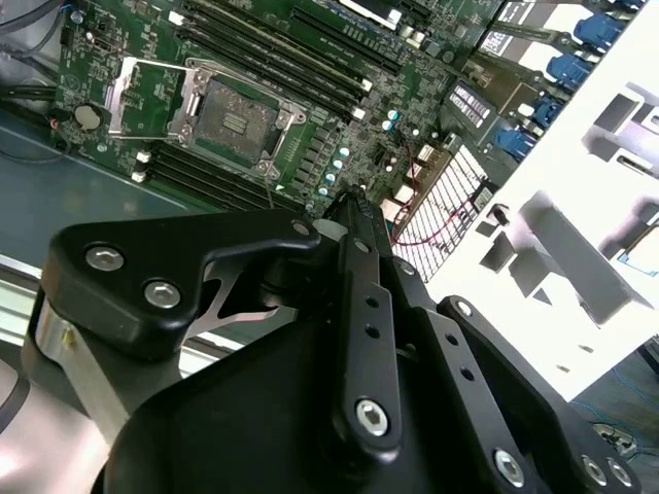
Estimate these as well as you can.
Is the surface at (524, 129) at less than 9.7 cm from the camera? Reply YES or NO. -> NO.
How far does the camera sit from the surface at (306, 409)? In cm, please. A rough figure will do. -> Looks like 7 cm.
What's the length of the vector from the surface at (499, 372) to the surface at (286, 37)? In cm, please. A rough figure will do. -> About 29 cm, straight-line.
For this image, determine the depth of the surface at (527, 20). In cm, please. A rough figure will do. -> 29 cm from the camera.
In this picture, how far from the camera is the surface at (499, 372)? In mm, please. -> It's roughly 101 mm from the lens.
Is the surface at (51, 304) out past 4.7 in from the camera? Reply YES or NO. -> NO.
